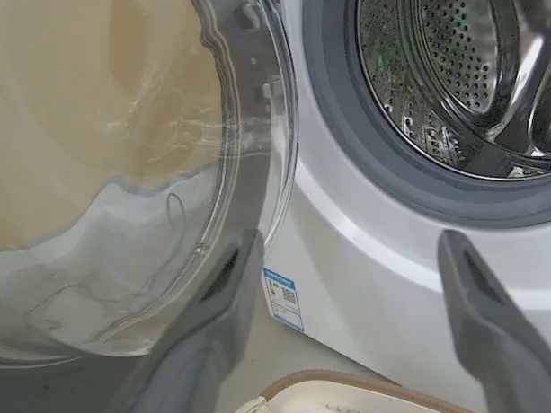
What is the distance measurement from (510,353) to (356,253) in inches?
18.00

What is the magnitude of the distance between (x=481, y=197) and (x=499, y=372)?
1.215ft

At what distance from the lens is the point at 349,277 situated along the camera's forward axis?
1.827 ft

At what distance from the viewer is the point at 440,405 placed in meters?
0.426

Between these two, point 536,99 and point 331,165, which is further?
point 536,99

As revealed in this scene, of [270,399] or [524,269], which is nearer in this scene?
[524,269]

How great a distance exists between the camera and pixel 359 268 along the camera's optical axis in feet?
1.748

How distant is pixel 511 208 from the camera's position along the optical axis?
0.376 meters

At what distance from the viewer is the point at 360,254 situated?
51.9 cm

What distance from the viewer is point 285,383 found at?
1.600 feet

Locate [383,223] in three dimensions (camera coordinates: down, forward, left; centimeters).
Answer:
(1.9, 49.6, -12.4)

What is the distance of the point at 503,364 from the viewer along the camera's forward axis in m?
0.071

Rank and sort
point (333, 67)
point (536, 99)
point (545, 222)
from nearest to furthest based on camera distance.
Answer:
point (545, 222)
point (333, 67)
point (536, 99)

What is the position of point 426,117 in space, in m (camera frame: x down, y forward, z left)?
(-0.157, 0.742, -0.262)

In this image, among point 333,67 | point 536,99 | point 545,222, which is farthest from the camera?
point 536,99

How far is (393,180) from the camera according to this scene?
463 millimetres

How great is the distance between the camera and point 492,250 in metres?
0.409

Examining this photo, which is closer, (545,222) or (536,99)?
(545,222)

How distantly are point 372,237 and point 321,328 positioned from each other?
214 mm

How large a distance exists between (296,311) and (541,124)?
496 mm

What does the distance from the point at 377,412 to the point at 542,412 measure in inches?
18.28

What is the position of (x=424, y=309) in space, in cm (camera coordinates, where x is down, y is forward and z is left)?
(11.8, 48.6, -17.1)

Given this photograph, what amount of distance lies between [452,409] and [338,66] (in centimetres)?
37.8
